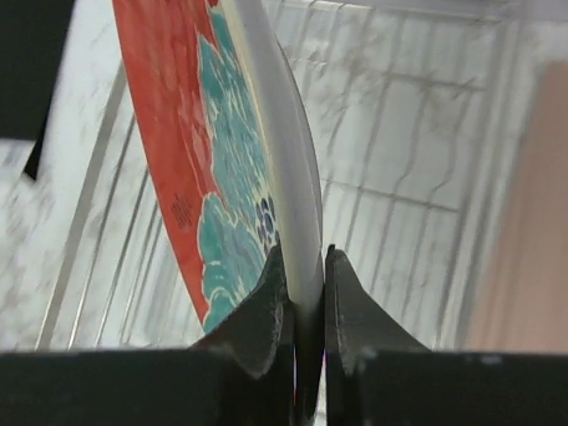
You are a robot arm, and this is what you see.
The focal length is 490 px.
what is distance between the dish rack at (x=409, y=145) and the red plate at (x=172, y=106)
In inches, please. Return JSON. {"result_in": 10.7}
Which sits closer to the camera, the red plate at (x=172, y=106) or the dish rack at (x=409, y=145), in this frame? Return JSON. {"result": "red plate"}
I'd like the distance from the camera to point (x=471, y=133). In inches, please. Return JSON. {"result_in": 16.6}
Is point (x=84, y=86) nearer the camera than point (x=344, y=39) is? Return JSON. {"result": false}
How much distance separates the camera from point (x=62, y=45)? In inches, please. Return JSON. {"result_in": 22.2}
